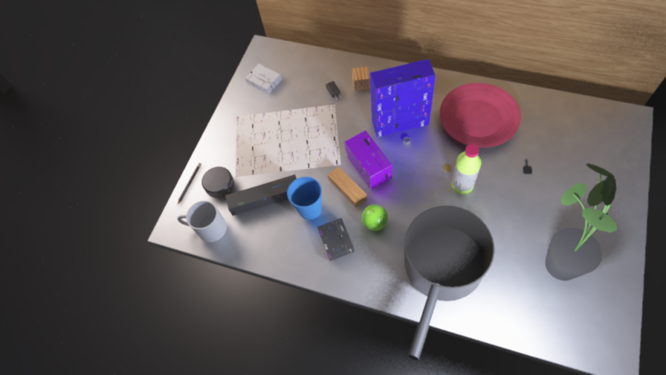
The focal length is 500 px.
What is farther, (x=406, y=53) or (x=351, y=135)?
(x=406, y=53)

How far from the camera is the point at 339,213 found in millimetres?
1329

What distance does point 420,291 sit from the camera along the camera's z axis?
3.949 ft

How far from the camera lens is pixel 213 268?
193.7cm

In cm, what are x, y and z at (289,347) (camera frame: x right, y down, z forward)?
(-15.3, 56.1, 177.1)

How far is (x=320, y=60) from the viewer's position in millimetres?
1584

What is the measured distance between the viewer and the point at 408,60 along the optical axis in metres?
1.659

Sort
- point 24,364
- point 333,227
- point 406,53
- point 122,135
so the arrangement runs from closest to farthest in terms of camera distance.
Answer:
point 333,227 → point 406,53 → point 24,364 → point 122,135

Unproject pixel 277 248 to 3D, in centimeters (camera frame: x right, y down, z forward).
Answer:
(-14.3, 15.6, 129.9)

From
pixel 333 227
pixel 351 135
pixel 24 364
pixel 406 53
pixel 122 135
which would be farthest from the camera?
pixel 122 135

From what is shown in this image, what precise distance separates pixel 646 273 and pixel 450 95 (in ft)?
3.315

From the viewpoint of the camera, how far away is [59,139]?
2304 mm

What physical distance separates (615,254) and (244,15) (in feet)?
6.721

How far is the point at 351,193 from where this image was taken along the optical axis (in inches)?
52.01

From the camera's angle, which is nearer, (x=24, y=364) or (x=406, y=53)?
(x=406, y=53)

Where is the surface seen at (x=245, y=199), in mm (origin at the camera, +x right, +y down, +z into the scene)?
(-231, 32, 1327)

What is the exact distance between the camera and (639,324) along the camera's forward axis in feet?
3.707

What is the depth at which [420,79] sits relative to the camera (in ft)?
4.101

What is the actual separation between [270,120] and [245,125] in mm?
74

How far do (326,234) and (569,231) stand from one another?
0.570 meters

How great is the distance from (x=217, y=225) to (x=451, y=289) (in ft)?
1.952

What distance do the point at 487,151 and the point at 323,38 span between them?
0.686m
